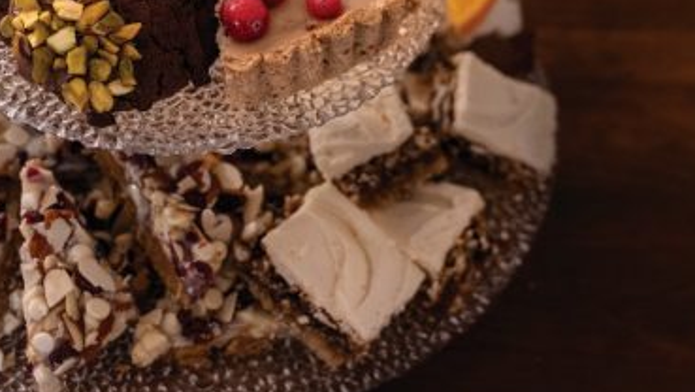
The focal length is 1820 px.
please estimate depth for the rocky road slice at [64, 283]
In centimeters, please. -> about 65.9 cm
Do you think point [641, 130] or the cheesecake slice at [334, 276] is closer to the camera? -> the cheesecake slice at [334, 276]
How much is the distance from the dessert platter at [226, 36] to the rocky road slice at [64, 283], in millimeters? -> about 109 mm
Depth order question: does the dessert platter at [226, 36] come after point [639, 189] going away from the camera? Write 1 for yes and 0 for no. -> 0
